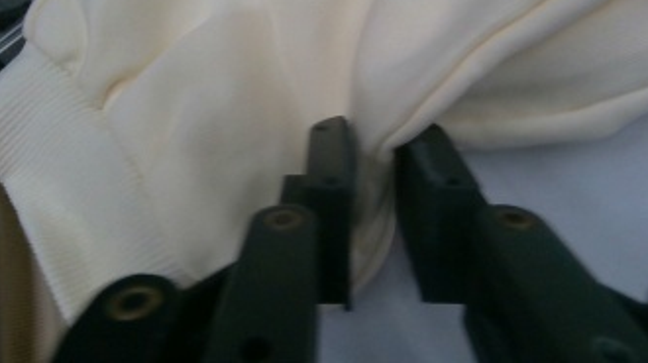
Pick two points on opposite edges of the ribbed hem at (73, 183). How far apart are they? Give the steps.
Actual size: about 4.1 cm
Edges: (21, 220), (123, 149)
Size in pixels = sqrt((123 - 21)^2 + (220 - 149)^2) = 124 px
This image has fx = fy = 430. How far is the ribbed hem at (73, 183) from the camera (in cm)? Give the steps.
Distance = focal length * actual size / size in pixels = 430 * 4.1 / 124 = 14.2 cm
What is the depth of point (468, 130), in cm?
9.9
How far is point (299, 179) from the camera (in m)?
0.08
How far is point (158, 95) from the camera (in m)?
0.12
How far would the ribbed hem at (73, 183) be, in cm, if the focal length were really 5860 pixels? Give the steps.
Distance = focal length * actual size / size in pixels = 5860 * 4.1 / 124 = 193.8 cm
